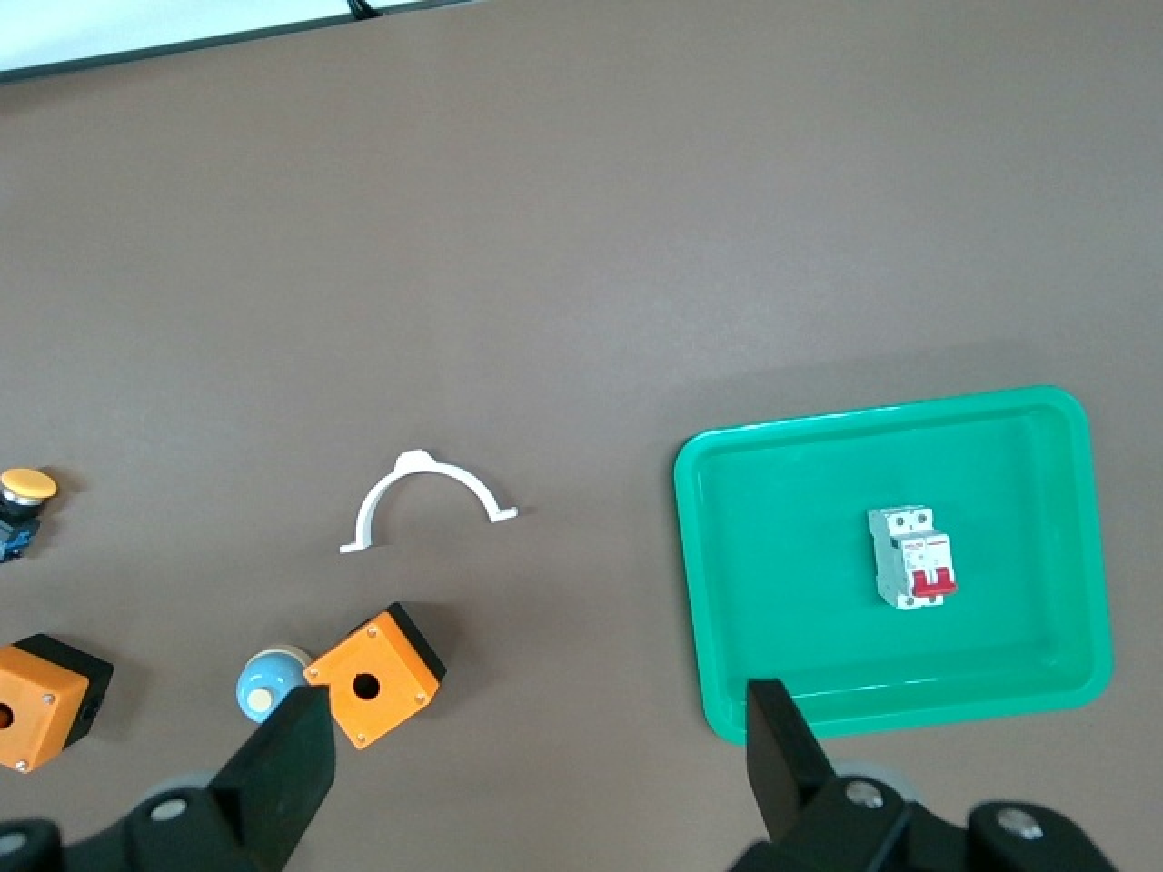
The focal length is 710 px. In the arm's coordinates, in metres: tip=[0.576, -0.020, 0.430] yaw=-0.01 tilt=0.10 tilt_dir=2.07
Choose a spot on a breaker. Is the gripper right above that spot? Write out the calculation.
Breaker: at (914, 554)
Spot straight below the gripper: (594, 494)
Gap right in the image ≈ 0.243 m
Gap up in the image ≈ -0.042 m
Image right, in the arm's axes = (cos(yaw), sin(yaw)) = (cos(-0.01), sin(-0.01)) = (1.000, -0.010)
Image up, in the arm's axes = (-sin(yaw), cos(yaw)) = (0.010, 1.000)
Move = gap right × image right + gap up × image up = 0.243 × (1.000, -0.010) + (-0.042) × (0.010, 1.000) = (0.243, -0.044) m
Goal = tip + move = (0.576, -0.020) + (0.243, -0.044) = (0.819, -0.064) m
Distance to move = √(0.243² + (-0.044)²) = 0.247 m
Lined up (within 0.02 m)? 0.247 ≥ 0.02, so no
